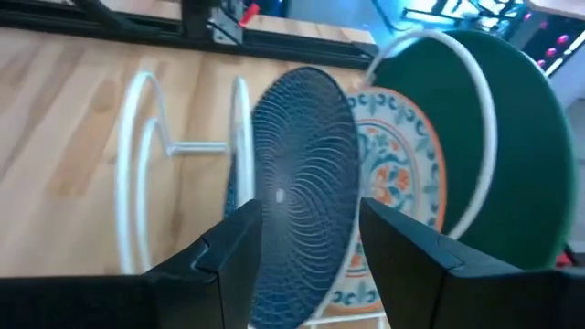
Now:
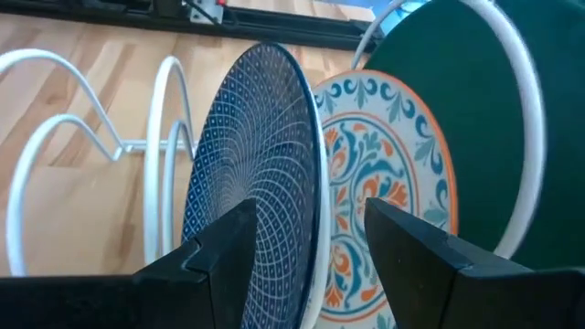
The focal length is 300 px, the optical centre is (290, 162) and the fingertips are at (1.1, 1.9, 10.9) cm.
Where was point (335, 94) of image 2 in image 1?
[352, 105]
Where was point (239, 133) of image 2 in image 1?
[278, 135]
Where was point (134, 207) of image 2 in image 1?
[182, 197]
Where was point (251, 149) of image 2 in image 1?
[290, 148]
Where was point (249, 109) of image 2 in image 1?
[288, 116]
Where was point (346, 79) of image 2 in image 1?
[361, 94]
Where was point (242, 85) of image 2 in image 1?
[282, 98]
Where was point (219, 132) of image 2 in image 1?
[259, 135]
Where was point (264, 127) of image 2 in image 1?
[302, 130]
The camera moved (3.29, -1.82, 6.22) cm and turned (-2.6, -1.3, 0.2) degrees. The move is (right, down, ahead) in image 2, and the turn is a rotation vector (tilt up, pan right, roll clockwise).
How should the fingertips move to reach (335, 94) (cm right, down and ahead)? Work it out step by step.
Same point in image 1: (352, 105)
Lens distortion: small
With the camera's turn undone = (352, 105) rotated by (2.6, 1.3, -0.2) degrees = (360, 90)
Disparity in x = 360 - 335 = 25 px
Pixels from centre = 360 - 290 = 70 px
Depth = (focal length * move right - pixels from centre * move ahead) / disparity = (300 * 3.29 - 70 * 6.22) / 25 = (987 - 435.4) / 25 = 551.6 / 25 = 22.1 cm
Right of the camera = (x - centre x) * depth / focal length = (335 - 290) * 22.1 / 300 = 3.3 cm
Down from the camera = (y - centre y) * depth / focal length = (94 - 162) * 22.1 / 300 = -5.0 cm
Offset = (right, down, depth) - fingertips = (3.3, -5.0, 22.1) - (1.1, 1.9, 10.9) = (2.2, -6.9, 11.2) cm
If I closed now, would that point be between the fingertips? no
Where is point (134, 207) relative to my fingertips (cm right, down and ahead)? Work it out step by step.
Same point in image 1: (182, 197)
Lens distortion: small
With the camera's turn undone = (182, 197) rotated by (2.6, 1.3, -0.2) degrees = (190, 183)
Disparity in x = 190 - 134 = 56 px
Pixels from centre = 190 - 290 = -100 px
Depth = (focal length * move right - pixels from centre * move ahead) / disparity = (300 * 3.29 - (-100) * 6.22) / 56 = (987 - (-622)) / 56 = 1609 / 56 = 28.7 cm
Right of the camera = (x - centre x) * depth / focal length = (134 - 290) * 28.7 / 300 = -14.9 cm
Down from the camera = (y - centre y) * depth / focal length = (207 - 162) * 28.7 / 300 = 4.3 cm
Offset = (right, down, depth) - fingertips = (-14.9, 4.3, 28.7) - (1.1, 1.9, 10.9) = (-16.0, 2.4, 17.8) cm
If I closed now, would that point be between the fingertips? no
